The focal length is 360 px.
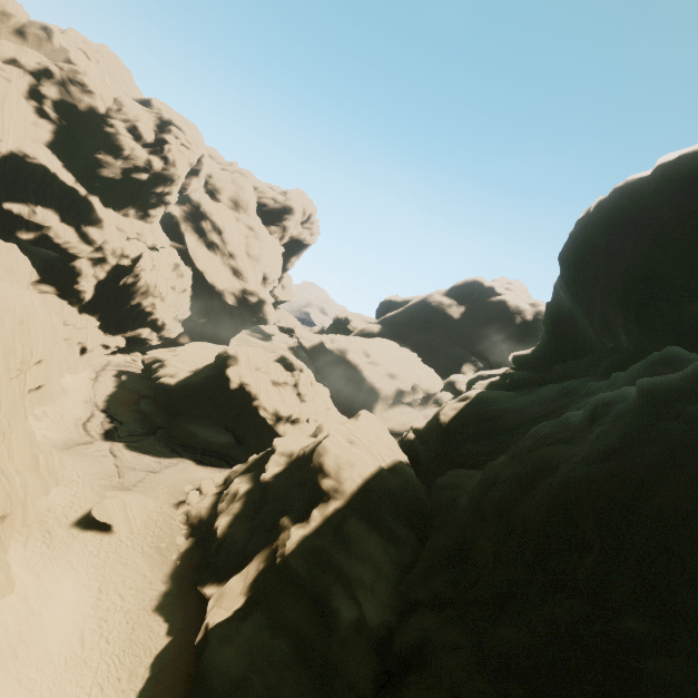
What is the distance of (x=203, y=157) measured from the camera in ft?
212

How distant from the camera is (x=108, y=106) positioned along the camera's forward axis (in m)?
51.7

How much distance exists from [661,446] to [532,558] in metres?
6.26

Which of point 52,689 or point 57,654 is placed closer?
point 52,689

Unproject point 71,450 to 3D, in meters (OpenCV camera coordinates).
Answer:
(-24.20, 8.88, 31.36)

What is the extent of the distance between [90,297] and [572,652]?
5891 cm

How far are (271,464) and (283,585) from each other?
11.1 metres

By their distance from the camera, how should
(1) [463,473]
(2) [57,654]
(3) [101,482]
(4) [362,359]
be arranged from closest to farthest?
(2) [57,654], (1) [463,473], (3) [101,482], (4) [362,359]

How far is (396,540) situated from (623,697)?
46.4ft

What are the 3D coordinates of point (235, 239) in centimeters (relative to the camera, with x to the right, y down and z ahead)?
(-2521, -2419, 7931)

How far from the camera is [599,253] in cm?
3352

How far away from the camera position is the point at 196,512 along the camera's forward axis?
28.2 m

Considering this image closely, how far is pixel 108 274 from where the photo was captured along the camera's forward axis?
50.5 metres

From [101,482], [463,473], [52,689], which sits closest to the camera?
[52,689]

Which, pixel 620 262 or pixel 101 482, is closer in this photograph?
pixel 101 482

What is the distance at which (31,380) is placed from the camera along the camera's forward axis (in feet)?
108

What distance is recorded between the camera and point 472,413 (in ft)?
115

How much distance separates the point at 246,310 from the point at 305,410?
129ft

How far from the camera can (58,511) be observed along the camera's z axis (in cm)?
2490

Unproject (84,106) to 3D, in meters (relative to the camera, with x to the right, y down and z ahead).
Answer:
(-36.70, -33.60, 49.55)

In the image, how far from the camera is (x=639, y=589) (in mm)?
10473

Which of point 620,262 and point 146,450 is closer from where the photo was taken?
point 620,262

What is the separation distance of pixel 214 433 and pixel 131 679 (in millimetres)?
23953
